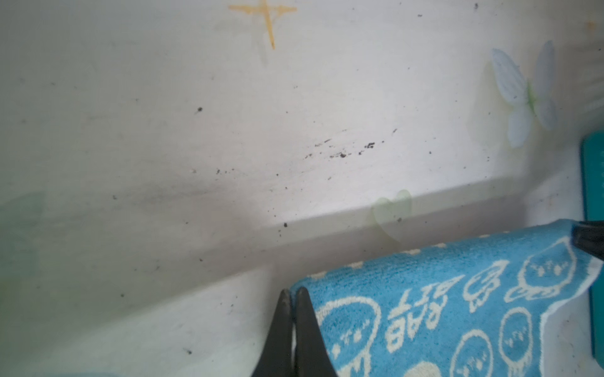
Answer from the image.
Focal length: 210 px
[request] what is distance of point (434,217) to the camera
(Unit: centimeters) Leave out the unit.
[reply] 15.7
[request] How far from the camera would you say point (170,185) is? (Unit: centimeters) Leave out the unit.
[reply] 9.6
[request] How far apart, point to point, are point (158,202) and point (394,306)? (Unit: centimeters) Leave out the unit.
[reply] 13.7
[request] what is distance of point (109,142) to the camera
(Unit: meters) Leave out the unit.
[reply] 0.088
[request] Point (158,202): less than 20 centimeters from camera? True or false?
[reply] True.
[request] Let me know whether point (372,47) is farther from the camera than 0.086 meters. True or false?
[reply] True.
